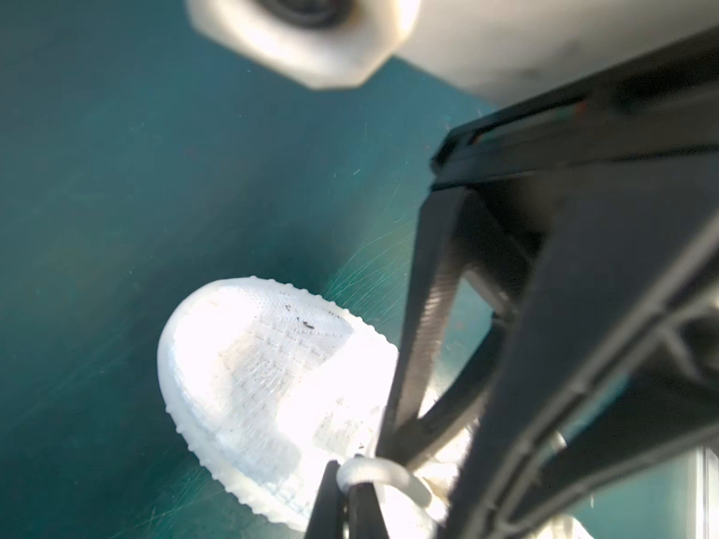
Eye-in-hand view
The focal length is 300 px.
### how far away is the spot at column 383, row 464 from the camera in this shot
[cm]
8.9 centimetres.

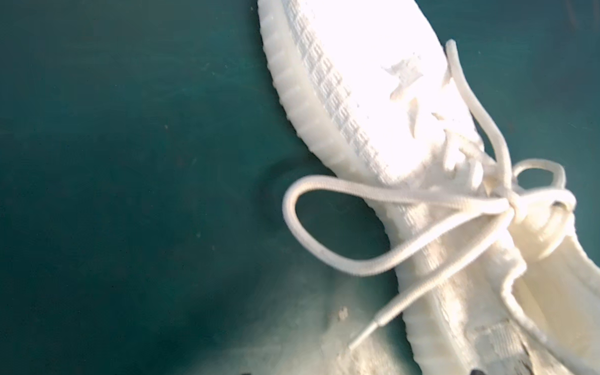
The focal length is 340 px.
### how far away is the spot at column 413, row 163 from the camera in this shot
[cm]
13.5 centimetres.

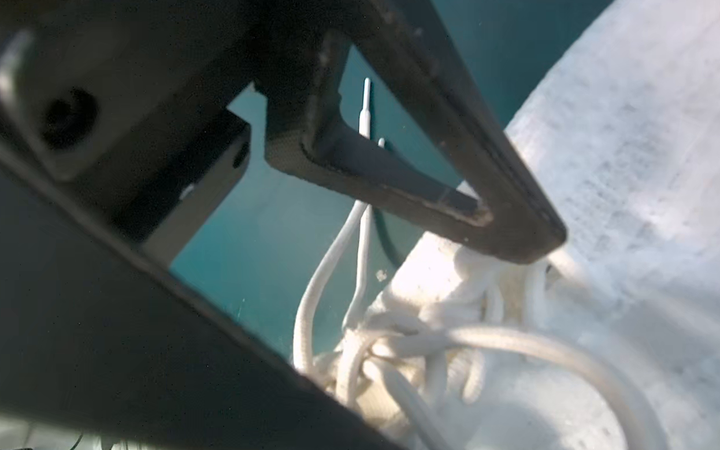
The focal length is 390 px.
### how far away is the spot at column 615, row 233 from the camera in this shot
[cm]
9.6 centimetres.

